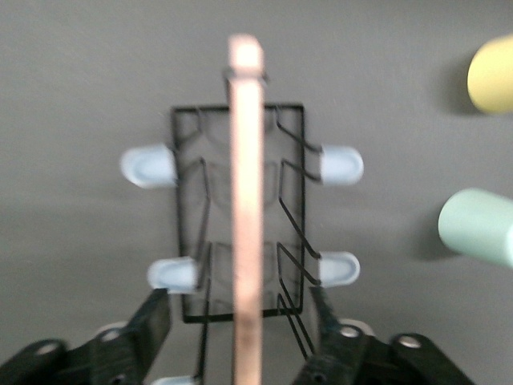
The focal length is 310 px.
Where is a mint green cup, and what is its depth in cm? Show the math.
Pixel: (476, 216)
Edge pixels: (472, 256), (488, 192)
Span in the image = √((488 - 472)² + (256 - 192)²) = 66 px
True span ≈ 6.9 cm
Depth = focal length × true span / span in the image = 310 × 6.9 / 66 = 32.4 cm
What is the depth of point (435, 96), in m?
0.332
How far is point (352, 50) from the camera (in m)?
0.316
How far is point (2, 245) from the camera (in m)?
0.318
